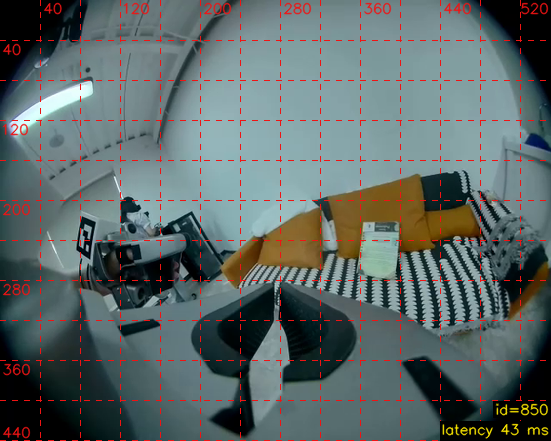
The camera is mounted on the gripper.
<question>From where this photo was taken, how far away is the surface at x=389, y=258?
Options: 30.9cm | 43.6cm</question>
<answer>43.6cm</answer>
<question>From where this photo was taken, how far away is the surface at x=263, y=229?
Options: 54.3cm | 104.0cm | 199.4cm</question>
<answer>104.0cm</answer>
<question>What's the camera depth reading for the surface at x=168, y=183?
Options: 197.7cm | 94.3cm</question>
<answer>197.7cm</answer>
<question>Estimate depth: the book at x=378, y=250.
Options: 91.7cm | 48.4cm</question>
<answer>48.4cm</answer>
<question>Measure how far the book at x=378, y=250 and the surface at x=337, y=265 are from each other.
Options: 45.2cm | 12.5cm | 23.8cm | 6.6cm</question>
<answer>23.8cm</answer>
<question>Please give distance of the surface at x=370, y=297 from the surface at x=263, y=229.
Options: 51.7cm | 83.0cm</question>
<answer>83.0cm</answer>
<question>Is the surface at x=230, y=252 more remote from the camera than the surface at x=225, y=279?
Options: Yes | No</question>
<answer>Yes</answer>
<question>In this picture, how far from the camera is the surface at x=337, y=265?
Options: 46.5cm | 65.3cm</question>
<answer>65.3cm</answer>
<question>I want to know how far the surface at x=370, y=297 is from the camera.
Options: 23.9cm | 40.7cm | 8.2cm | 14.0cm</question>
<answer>40.7cm</answer>
